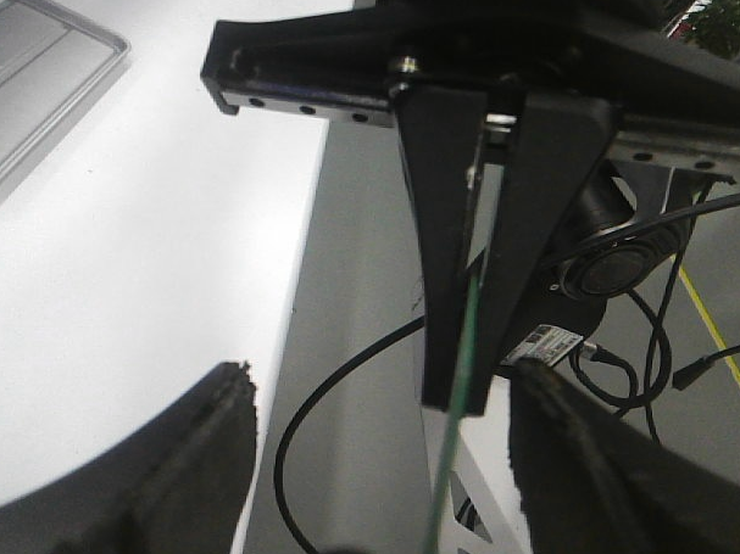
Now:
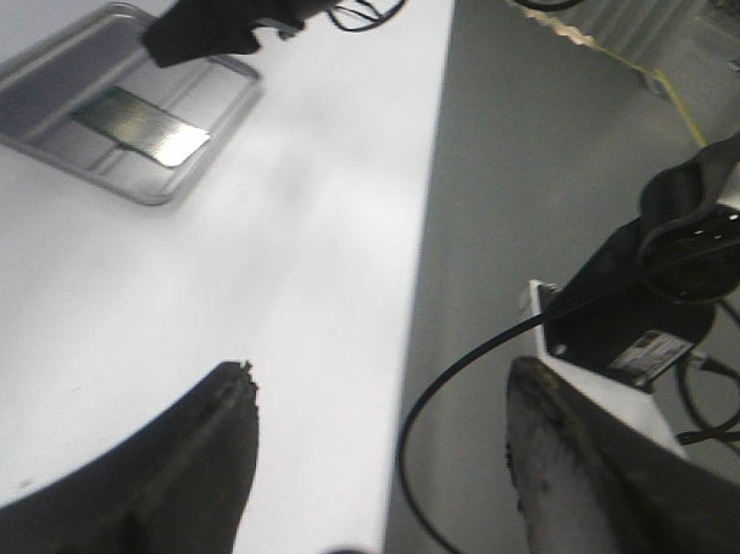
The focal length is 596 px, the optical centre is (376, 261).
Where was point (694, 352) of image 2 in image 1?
[586, 343]
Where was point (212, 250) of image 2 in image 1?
[49, 252]
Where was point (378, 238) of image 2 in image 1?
[259, 234]
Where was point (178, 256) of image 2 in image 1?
[2, 260]
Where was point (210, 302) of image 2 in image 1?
[41, 317]
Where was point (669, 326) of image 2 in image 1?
[561, 321]
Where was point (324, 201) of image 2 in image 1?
[197, 193]
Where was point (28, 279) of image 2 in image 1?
out of view
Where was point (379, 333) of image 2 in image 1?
[255, 344]
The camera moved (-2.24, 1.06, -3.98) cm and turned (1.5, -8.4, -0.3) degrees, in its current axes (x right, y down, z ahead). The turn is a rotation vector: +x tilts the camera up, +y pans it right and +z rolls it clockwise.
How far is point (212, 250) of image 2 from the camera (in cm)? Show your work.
Match in image 1: (49, 252)
Lens distortion: small
With the camera's turn undone = (49, 252) rotated by (-1.5, 8.4, 0.3) degrees = (155, 266)
Disparity in x = 155 - 212 = -57 px
Pixels from centre = 155 - 376 = -221 px
Depth = (focal length × move right - pixels from centre × move ahead) / disparity = (596 × (-2.24) - (-221) × (-3.98)) / (-57) = (-1335.04 - 879.58) / (-57) = -2214.62 / (-57) = 38.9 cm
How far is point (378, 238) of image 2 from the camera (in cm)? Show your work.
Match in image 1: (259, 234)
Lens distortion: small
With the camera's turn undone = (259, 234) rotated by (-1.5, 8.4, 0.3) degrees = (348, 250)
Disparity in x = 348 - 378 = -30 px
Pixels from centre = 348 - 376 = -28 px
Depth = (focal length × move right - pixels from centre × move ahead) / disparity = (596 × (-2.24) - (-28) × (-3.98)) / (-30) = (-1335.04 - 111.44) / (-30) = -1446.48 / (-30) = 48.2 cm
